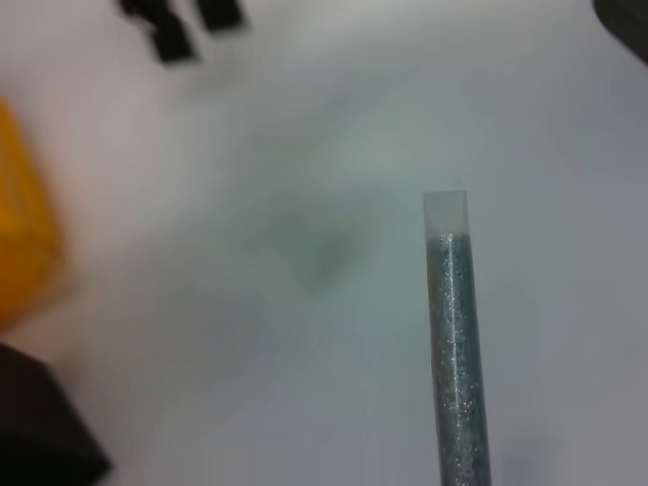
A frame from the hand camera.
viewer distance to point (254, 191)	13.2 inches.
closest between point (531, 281) and point (129, 83)	Point (531, 281).
point (393, 360) observed depth	10.9 inches.
point (254, 191) ↔ point (27, 142) distance	6.5 inches.
true distance point (86, 130) to point (129, 83)	1.6 inches.
